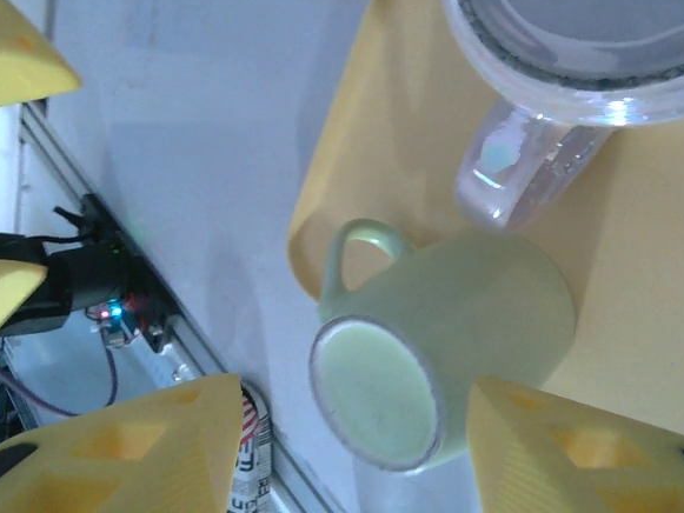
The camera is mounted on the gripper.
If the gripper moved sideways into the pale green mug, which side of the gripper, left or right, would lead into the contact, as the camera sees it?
right
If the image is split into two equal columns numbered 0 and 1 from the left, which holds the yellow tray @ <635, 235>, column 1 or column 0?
column 1
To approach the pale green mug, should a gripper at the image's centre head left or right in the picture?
right
